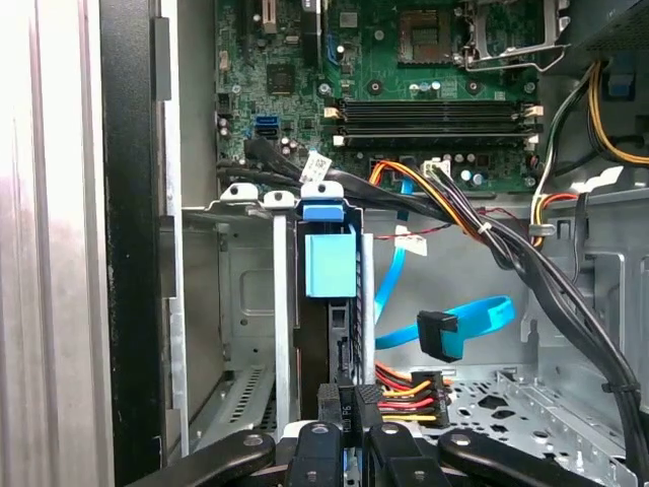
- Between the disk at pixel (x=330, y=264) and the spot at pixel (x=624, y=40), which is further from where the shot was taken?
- the spot at pixel (x=624, y=40)
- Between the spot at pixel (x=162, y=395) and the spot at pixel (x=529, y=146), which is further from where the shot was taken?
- the spot at pixel (x=529, y=146)
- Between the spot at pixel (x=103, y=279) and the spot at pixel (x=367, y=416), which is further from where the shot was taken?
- the spot at pixel (x=103, y=279)
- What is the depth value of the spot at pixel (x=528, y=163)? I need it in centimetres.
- 30.0cm
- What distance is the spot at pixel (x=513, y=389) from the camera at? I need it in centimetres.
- 28.6cm
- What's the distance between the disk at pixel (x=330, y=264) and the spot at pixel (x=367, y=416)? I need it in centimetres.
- 6.2cm
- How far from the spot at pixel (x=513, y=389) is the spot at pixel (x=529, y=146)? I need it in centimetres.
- 18.1cm
